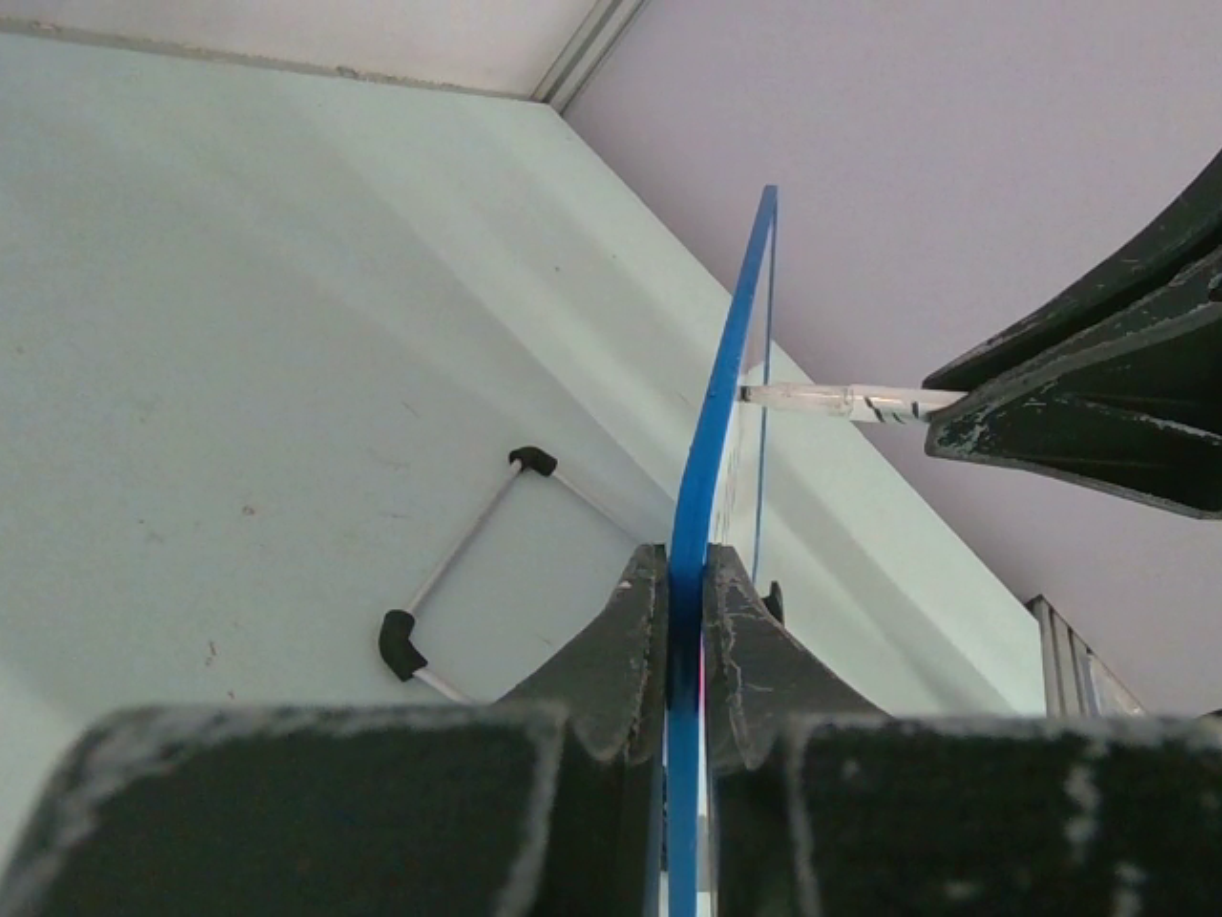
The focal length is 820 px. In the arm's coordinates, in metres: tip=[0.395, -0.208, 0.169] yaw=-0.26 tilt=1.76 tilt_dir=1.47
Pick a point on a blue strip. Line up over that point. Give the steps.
Blue strip: at (697, 488)
Spot straight below the gripper: below the picture
Offset right in the picture ~ -0.008 m
Offset up in the picture ~ 0.005 m
Picture right, in the arm's axes = (cos(yaw), sin(yaw)) = (cos(-0.26), sin(-0.26)) = (0.966, -0.257)
Picture up, in the arm's axes = (-sin(yaw), cos(yaw)) = (0.257, 0.966)
Move = offset right * picture right + offset up * picture up = -0.008 * (0.966, -0.257) + 0.005 * (0.257, 0.966) = (-0.006, 0.007) m
Goal = tip + move = (0.395, -0.208) + (-0.006, 0.007) = (0.389, -0.201) m
Length of the move = sqrt((-0.006)**2 + 0.007**2) = 0.009 m
Lined up before the move (within 0.02 m)? 0.009 < 0.02, so yes
